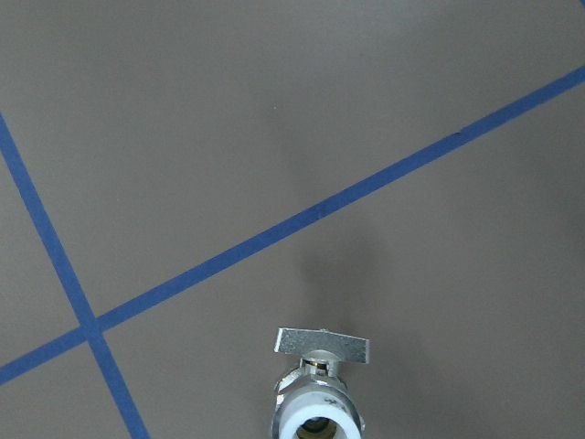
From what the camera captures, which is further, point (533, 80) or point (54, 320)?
point (533, 80)

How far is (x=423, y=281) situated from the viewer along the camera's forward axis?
27.2cm

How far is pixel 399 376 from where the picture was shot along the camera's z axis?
26.5 centimetres

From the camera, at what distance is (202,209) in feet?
0.898

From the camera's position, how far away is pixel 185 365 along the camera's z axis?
0.862 feet

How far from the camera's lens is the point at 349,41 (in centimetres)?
28.9

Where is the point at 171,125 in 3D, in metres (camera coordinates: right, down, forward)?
(-0.080, -0.063, 0.279)

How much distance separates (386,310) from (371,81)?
0.152 metres

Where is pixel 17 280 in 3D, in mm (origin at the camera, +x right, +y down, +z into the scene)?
(-173, 37, 266)

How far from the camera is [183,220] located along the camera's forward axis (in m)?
0.273

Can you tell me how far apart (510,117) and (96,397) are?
321 millimetres

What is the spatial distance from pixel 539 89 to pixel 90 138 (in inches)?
11.88

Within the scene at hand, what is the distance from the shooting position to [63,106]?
27.9 cm

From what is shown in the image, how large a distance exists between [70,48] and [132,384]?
223 millimetres

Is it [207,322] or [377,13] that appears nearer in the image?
[207,322]

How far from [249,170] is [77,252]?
4.75 inches

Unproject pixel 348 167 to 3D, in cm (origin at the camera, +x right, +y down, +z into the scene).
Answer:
(3.7, -3.5, 27.9)

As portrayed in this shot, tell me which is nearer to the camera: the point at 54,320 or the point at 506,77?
the point at 54,320

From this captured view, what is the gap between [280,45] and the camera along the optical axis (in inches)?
11.31

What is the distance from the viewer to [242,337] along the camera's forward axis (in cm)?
26.5

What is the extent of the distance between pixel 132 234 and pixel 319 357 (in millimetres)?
142
